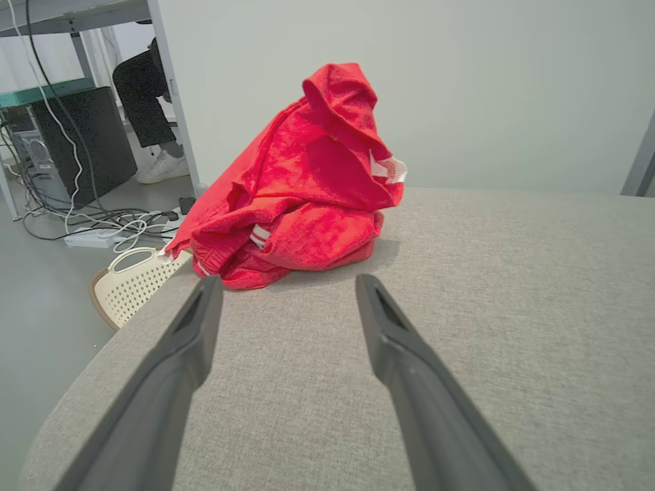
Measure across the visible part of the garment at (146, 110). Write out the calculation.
Actual size ≈ 36.3 cm
Edges: (133, 57), (156, 145)
Apparent size = √((156 − 133)² + (145 − 57)²) = 91 px
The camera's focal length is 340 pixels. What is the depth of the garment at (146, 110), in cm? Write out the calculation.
Depth = focal length × actual size ÷ apparent size = 340 × 36.3 ÷ 91 = 135.6 cm
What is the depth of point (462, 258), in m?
0.299
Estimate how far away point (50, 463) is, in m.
0.199
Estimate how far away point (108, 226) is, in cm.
126.2
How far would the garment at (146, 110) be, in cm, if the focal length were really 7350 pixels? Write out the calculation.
Depth = focal length × actual size ÷ apparent size = 7350 × 36.3 ÷ 91 = 2931.9 cm
